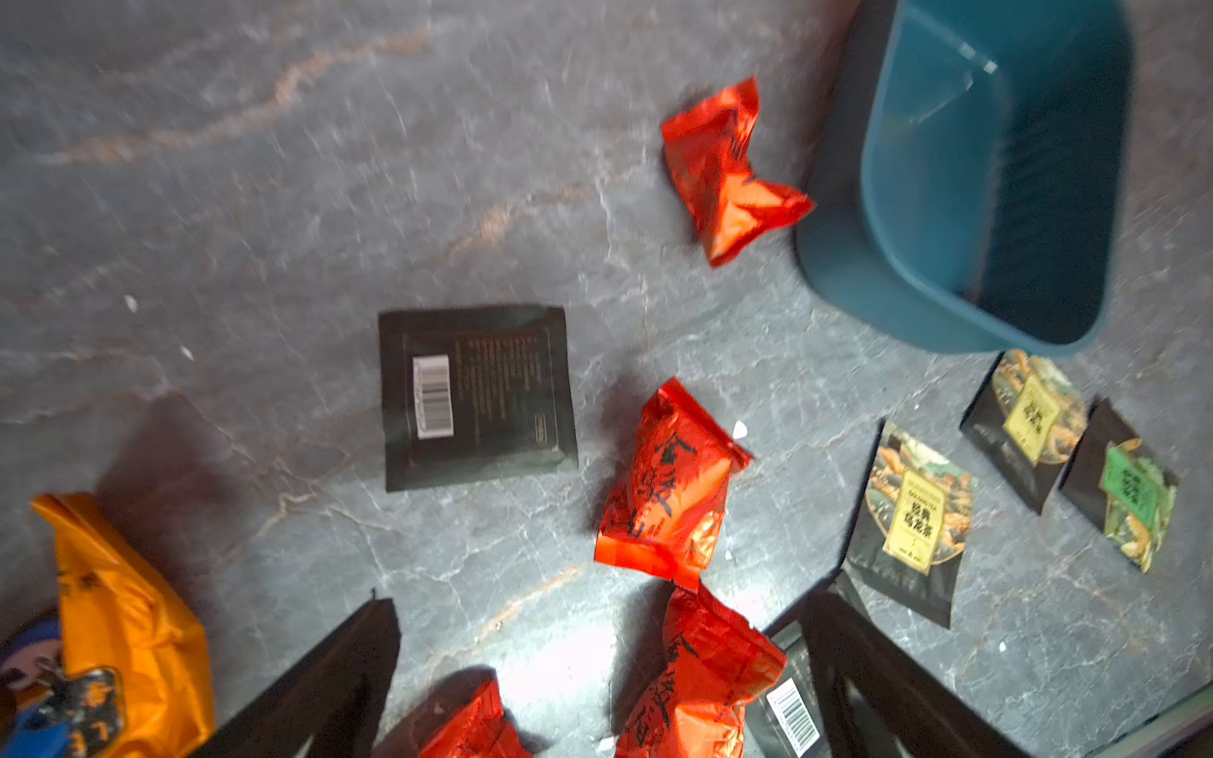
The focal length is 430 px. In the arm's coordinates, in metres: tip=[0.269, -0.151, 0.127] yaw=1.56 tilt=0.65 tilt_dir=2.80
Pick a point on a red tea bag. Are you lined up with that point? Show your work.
Red tea bag: at (726, 664)
Spot straight below the gripper: (544, 521)
Error right in the picture: about 0.075 m
Error up in the picture: about -0.053 m
Picture right, in the arm's axes = (cos(yaw), sin(yaw)) = (cos(1.56), sin(1.56)) = (0.011, 1.000)
Picture up, in the arm's axes = (-sin(yaw), cos(yaw)) = (-1.000, 0.011)
Move = error right * picture right + error up * picture up = 0.075 * (0.011, 1.000) + (-0.053) * (-1.000, 0.011) = (0.054, 0.074) m
Goal = tip + move = (0.269, -0.151) + (0.054, 0.074) = (0.323, -0.077) m
Distance to move = sqrt(0.054^2 + 0.074^2) = 0.092 m
Lined up (within 0.02 m)? 0.092 >= 0.02, so no
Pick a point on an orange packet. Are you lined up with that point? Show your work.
Orange packet: at (739, 206)
Spot straight below the gripper: (544, 521)
Error right in the picture: about 0.090 m
Error up in the picture: about 0.143 m
Picture right, in the arm's axes = (cos(yaw), sin(yaw)) = (cos(1.56), sin(1.56)) = (0.011, 1.000)
Picture up, in the arm's axes = (-sin(yaw), cos(yaw)) = (-1.000, 0.011)
Move = error right * picture right + error up * picture up = 0.090 * (0.011, 1.000) + 0.143 * (-1.000, 0.011) = (-0.142, 0.092) m
Goal = tip + move = (0.269, -0.151) + (-0.142, 0.092) = (0.127, -0.059) m
Distance to move = sqrt((-0.142)^2 + 0.092^2) = 0.169 m
Lined up (within 0.02 m)? 0.169 >= 0.02, so no
